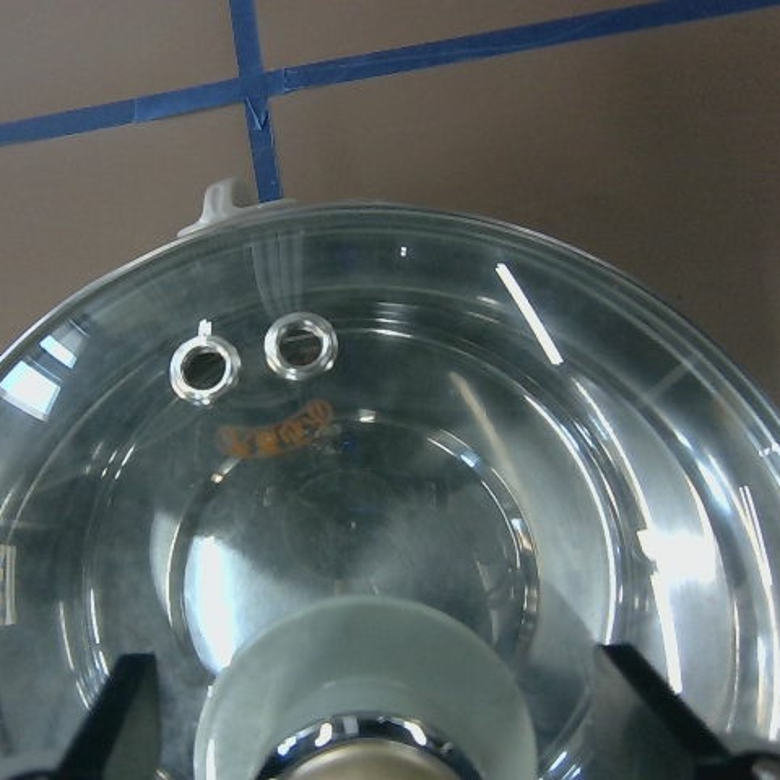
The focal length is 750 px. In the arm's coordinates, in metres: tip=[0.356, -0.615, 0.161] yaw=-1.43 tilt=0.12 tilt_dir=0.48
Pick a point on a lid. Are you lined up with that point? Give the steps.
Lid: at (304, 407)
Where the gripper would land: (371, 667)
Offset right in the image ≈ -0.018 m
Offset up in the image ≈ 0.055 m
Image right, in the arm's axes = (cos(yaw), sin(yaw)) = (cos(-1.43), sin(-1.43)) = (0.140, -0.990)
Image up, in the arm's axes = (-sin(yaw), cos(yaw)) = (0.990, 0.140)
Move = offset right × image right + offset up × image up = -0.018 × (0.140, -0.990) + 0.055 × (0.990, 0.140) = (0.052, 0.026) m
Target = tip + move = (0.356, -0.615) + (0.052, 0.026) = (0.408, -0.589) m
Length of the move = √(0.052² + 0.026²) = 0.058 m
Lined up (within 0.02 m)? 0.058 ≥ 0.02, so no
